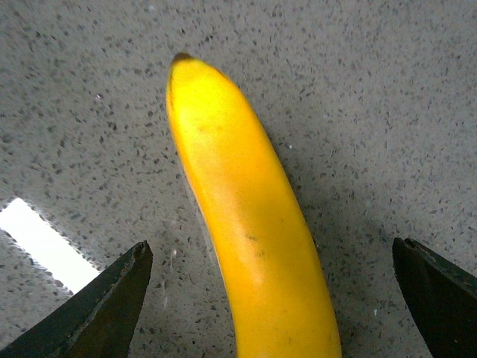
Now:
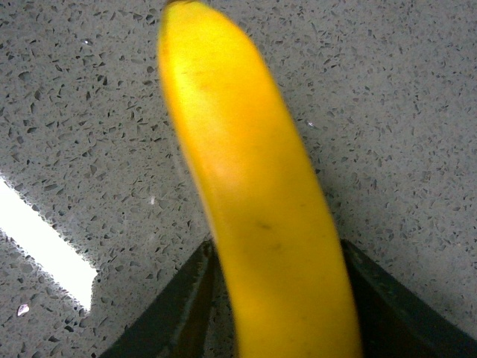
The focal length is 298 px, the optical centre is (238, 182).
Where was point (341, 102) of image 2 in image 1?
[317, 125]
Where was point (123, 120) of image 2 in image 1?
[130, 157]
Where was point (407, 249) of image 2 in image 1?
[387, 251]
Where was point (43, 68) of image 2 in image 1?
[66, 121]
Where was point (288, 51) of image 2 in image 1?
[267, 86]
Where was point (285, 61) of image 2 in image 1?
[265, 95]
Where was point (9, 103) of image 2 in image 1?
[41, 151]
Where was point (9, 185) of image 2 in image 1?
[43, 217]
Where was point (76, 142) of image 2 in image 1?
[94, 178]
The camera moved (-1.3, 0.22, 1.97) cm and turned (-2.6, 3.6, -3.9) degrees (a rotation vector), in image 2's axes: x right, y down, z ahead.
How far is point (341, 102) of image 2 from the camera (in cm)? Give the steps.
Match in image 1: (317, 125)
Lens distortion: small
Corrected for the turn = (317, 125) rotated by (2.6, -3.6, 3.9) degrees = (302, 117)
Disparity in x = 302 - 341 = -39 px
Pixels from centre = 302 - 238 = 64 px
Depth = (focal length × move right - pixels from centre × move ahead) / disparity = (298 × (-1.3) - 64 × 1.97) / (-39) = (-387.4 - 126.08) / (-39) = -513.48 / (-39) = 13.2 cm
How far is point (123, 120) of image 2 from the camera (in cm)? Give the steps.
Match in image 1: (130, 157)
Lens distortion: small
Corrected for the turn = (130, 157) rotated by (2.6, -3.6, 3.9) degrees = (110, 134)
Disparity in y = 134 - 120 = 14 px
Pixels from centre = 134 - 182 = -48 px
Depth = (focal length × move down - pixels from centre × move ahead) / disparity = (298 × 0.22 - (-48) × 1.97) / 14 = (65.56 - (-94.56)) / 14 = 160.12 / 14 = 11.4 cm
